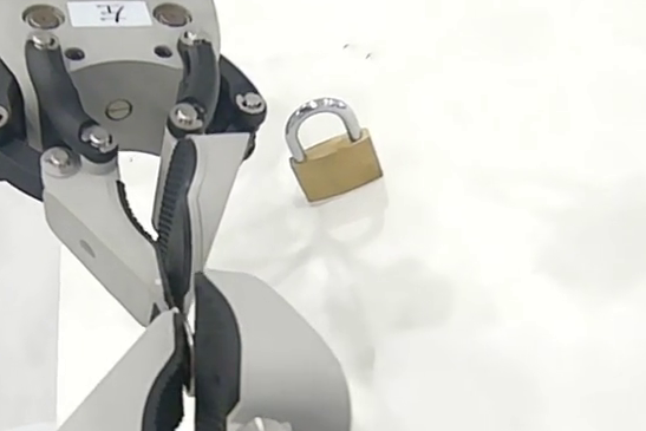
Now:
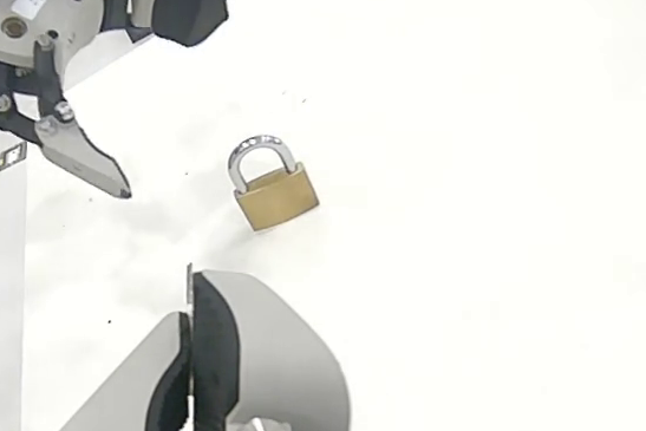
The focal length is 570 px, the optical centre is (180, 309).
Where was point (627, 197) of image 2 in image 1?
out of view
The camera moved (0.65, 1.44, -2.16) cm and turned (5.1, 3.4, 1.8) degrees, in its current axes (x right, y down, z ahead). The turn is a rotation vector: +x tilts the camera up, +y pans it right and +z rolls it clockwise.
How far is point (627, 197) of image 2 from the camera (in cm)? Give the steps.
Match in image 1: out of view, so can't triangulate
Depth by eye ≈ 26.1 cm
